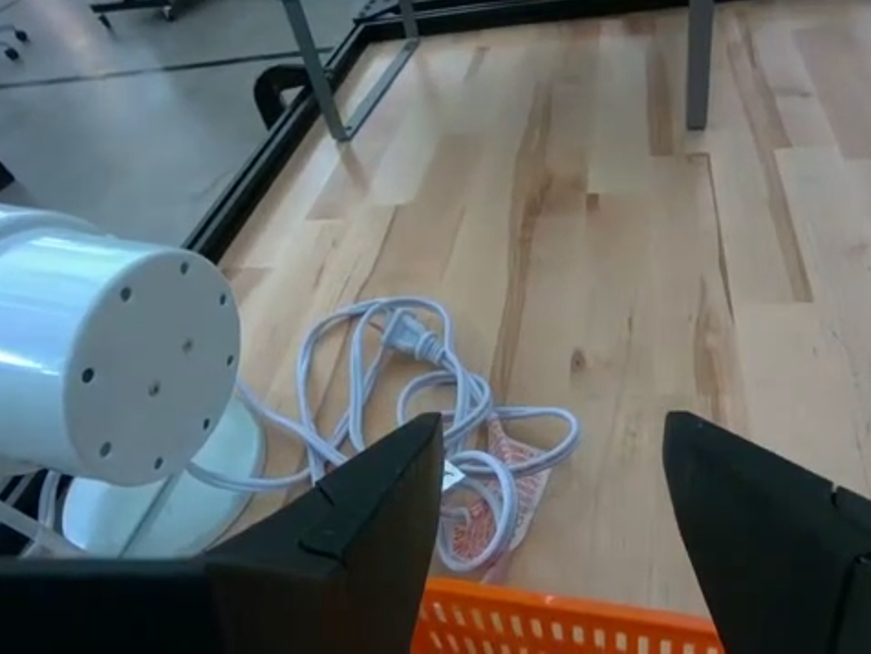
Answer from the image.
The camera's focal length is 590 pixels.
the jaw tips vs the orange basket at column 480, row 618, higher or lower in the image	higher
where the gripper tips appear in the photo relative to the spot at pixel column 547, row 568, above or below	above
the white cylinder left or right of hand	left
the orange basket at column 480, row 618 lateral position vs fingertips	0.7 in left
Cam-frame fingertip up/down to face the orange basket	down
